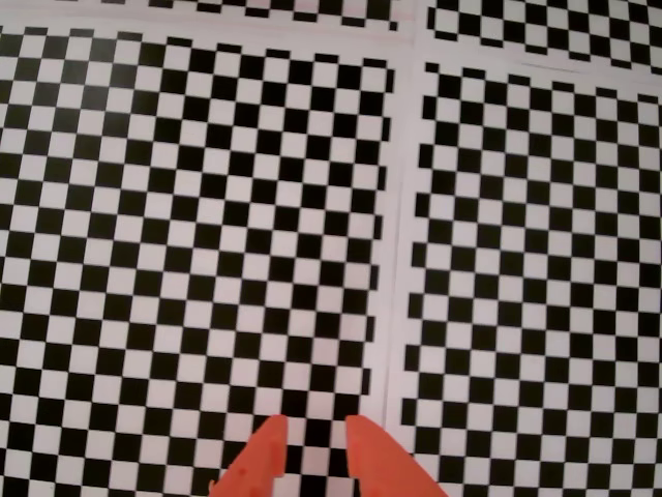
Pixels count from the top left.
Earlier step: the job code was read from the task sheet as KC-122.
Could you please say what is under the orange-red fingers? A surface with a black and white checkered pattern is under the fingers.
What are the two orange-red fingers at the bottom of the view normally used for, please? Gripping and picking up objects
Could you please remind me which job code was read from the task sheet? KC-122
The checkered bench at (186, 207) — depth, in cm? 8.9 cm
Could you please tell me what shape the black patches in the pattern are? The black patches are roughly square.
